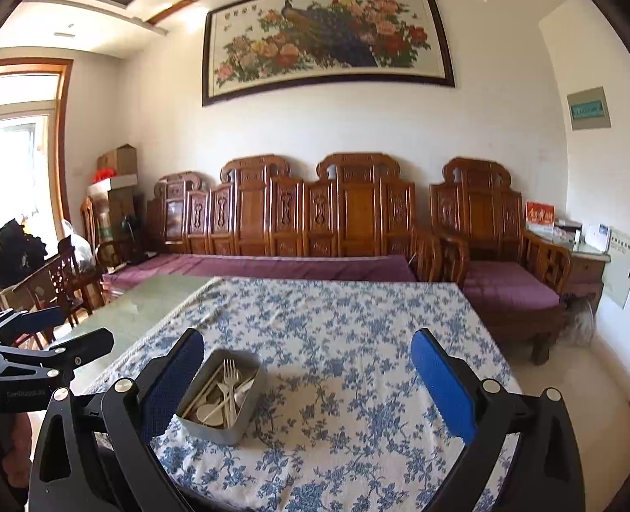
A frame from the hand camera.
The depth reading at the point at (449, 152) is 1.39 m.
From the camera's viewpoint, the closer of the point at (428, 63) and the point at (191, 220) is the point at (428, 63).
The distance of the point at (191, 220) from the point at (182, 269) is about 0.48 m.
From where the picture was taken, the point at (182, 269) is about 1.48 m away.
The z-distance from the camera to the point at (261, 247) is 1.68 m.
